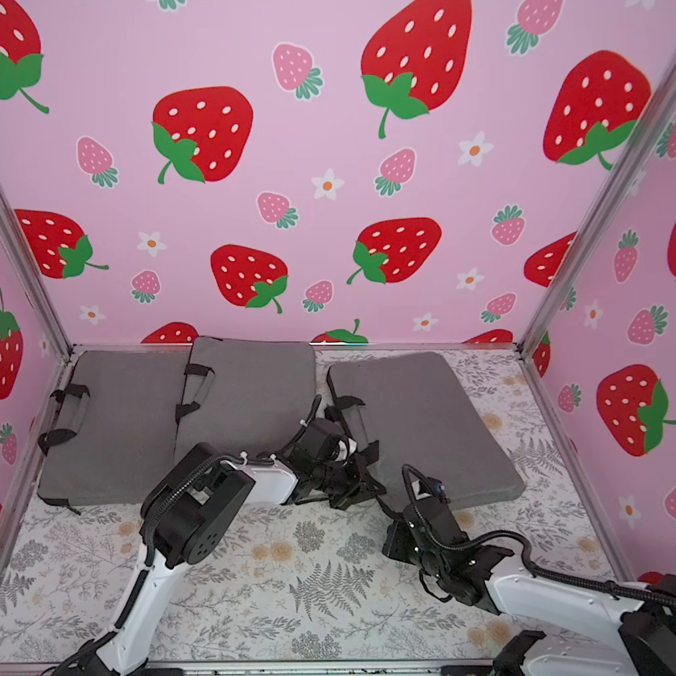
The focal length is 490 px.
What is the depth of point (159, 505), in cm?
59.2
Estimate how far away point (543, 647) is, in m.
0.647
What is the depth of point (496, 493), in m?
0.952
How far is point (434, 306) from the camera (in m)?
1.192
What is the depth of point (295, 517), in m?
0.948
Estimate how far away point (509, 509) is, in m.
0.957
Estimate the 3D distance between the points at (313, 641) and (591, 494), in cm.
68.0
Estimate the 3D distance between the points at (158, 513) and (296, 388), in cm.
56.7
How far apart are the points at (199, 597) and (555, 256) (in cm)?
102.2
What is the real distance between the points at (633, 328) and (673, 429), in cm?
20.1
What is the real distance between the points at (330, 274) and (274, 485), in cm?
58.5
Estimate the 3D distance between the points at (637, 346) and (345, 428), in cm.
55.9
